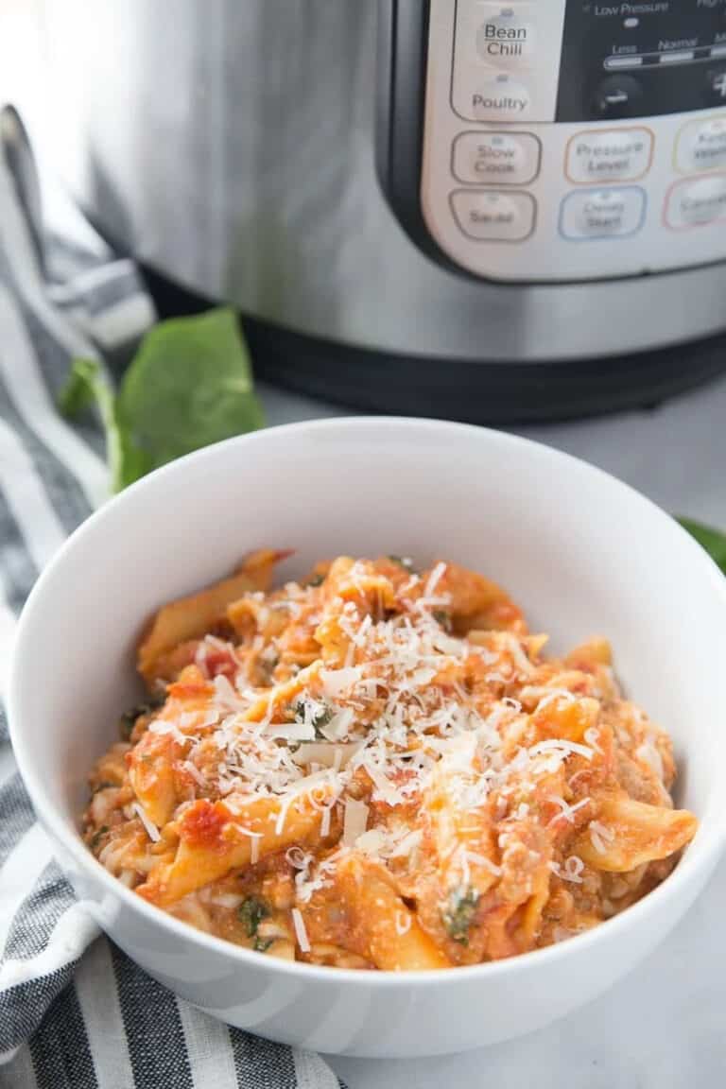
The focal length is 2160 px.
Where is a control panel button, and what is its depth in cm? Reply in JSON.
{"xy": [496, 158], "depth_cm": 54.6}
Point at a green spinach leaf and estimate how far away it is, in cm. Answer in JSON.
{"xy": [170, 394], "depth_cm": 62.1}
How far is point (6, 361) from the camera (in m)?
0.639
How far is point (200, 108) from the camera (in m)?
0.568
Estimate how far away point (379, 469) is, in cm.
54.8
